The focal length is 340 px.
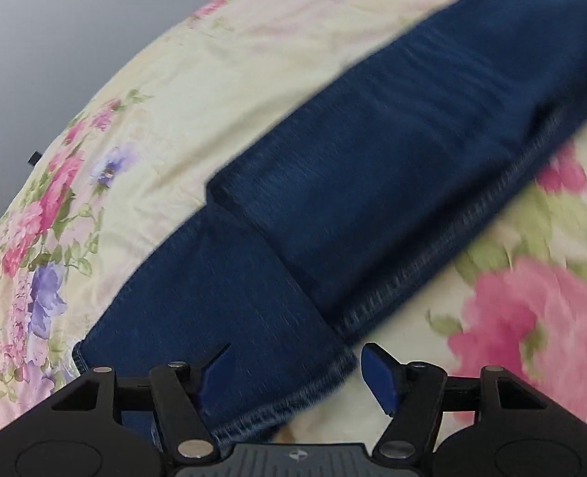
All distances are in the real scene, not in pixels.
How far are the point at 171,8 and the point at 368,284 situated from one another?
5.508ft

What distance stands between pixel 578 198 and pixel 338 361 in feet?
0.714

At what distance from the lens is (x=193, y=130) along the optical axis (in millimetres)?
364

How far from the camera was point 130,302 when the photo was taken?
28.7 centimetres

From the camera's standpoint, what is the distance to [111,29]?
1.207 meters

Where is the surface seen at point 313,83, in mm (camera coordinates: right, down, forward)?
(20, -161, 330)

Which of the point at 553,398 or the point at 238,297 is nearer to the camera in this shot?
the point at 553,398

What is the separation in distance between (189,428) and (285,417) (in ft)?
0.509

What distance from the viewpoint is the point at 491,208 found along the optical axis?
0.696 feet

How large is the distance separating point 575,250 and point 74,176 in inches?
23.88

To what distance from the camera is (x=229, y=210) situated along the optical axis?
291mm

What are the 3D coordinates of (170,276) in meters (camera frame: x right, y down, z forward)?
(-0.106, 0.032, 0.280)

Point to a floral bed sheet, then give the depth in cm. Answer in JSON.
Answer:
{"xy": [167, 99], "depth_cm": 42.9}

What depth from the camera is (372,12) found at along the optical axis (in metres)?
0.360

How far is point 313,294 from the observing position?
0.759 ft

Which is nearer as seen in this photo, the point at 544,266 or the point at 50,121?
the point at 544,266

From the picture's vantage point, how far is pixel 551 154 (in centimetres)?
20.9
